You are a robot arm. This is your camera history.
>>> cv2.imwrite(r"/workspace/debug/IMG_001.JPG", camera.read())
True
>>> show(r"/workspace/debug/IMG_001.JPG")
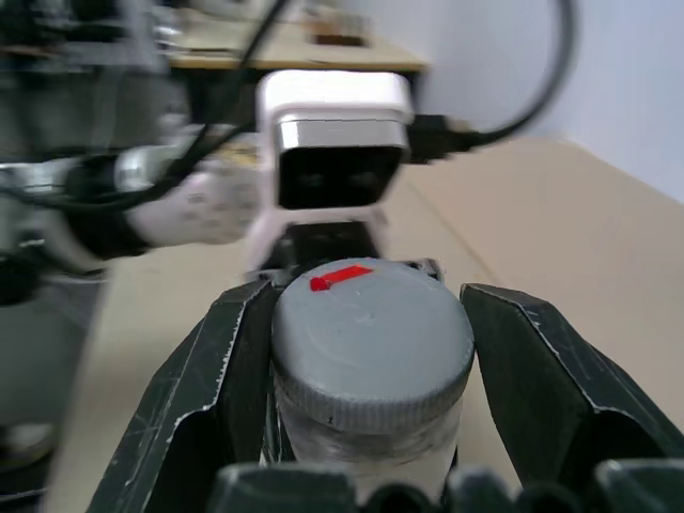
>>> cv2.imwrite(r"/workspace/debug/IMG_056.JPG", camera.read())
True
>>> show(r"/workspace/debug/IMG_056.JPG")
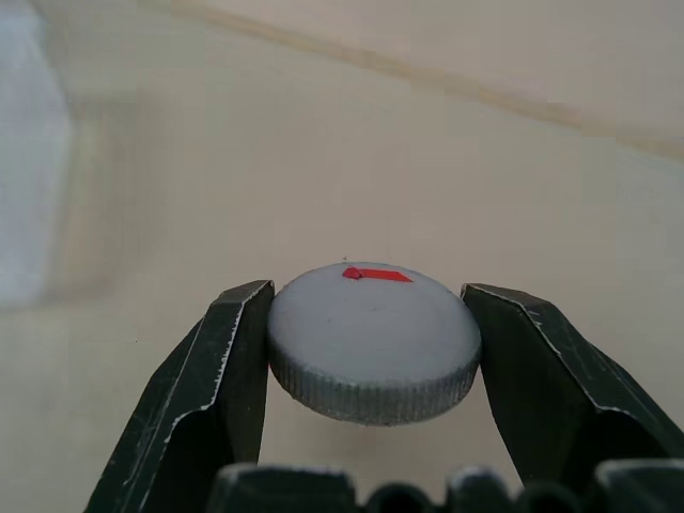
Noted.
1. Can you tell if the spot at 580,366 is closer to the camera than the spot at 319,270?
Yes
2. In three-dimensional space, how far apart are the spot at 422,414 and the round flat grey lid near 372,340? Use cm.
1.6 centimetres
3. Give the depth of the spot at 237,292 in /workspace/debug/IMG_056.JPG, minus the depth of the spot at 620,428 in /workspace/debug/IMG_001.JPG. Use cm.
2.6 centimetres
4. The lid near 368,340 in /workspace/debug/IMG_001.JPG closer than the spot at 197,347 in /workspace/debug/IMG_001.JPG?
No
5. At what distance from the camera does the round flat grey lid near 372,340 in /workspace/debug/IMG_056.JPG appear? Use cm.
8.1 centimetres
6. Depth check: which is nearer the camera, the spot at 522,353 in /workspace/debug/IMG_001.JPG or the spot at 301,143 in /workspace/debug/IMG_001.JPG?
The spot at 522,353 in /workspace/debug/IMG_001.JPG
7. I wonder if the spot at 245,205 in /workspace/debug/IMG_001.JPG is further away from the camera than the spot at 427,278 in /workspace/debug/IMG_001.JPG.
Yes
